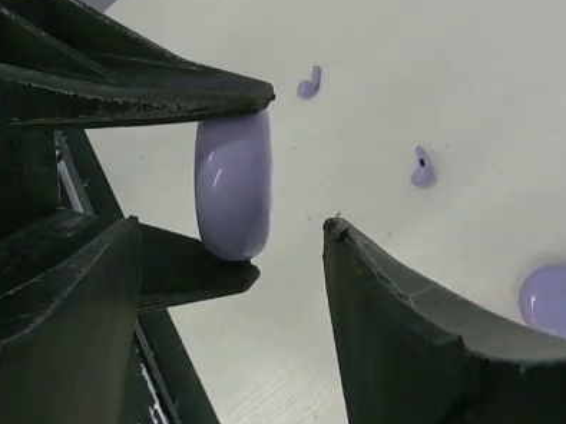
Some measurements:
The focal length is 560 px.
How far is the case at (234,185) from where the picture was taken?
a. 2 cm b. 8 cm c. 4 cm d. 14 cm
Answer:
d. 14 cm
Quick one: depth of the point at (446,16)?
a. 198 cm b. 47 cm c. 76 cm d. 123 cm
Answer:
b. 47 cm
What is the depth value of the point at (62,380)?
a. 5 cm b. 8 cm
Answer:
b. 8 cm
What's the depth of the point at (119,363) in this frame?
a. 12 cm b. 8 cm c. 18 cm d. 27 cm
Answer:
a. 12 cm
Is the distance from the camera to the point at (204,158) smaller than the distance from the camera to the point at (168,357)?
a. No b. Yes
Answer:
b. Yes
Find the depth of the point at (171,182).
a. 38 cm b. 54 cm c. 26 cm
Answer:
b. 54 cm
Report the depth value at the point at (346,50).
a. 89 cm b. 159 cm c. 50 cm d. 284 cm
Answer:
c. 50 cm
Straight-line distance, the case at (234,185) to the point at (446,16)?
a. 20 cm b. 79 cm c. 10 cm d. 40 cm
Answer:
d. 40 cm
